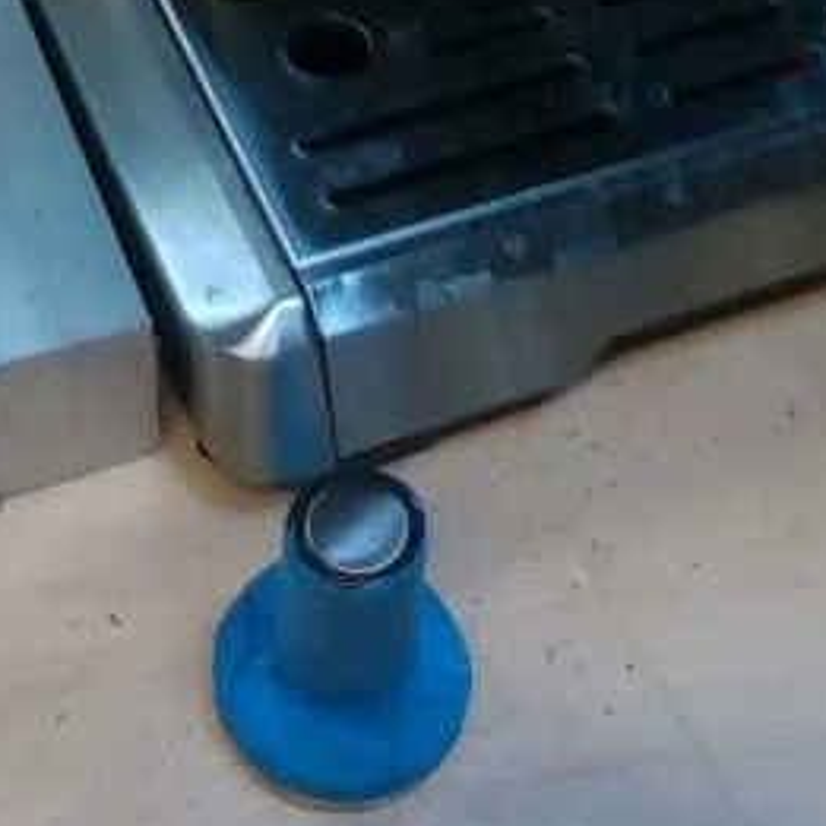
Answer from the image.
Q: Which border of the image, left or right, is farther from the espresso machine near column 644, row 87?
A: Left.
Q: Sweeping sideways from the photo's centre, which direction gets you to the espresso machine near column 644, row 87 before you hit the edge, left or right?
A: Right.
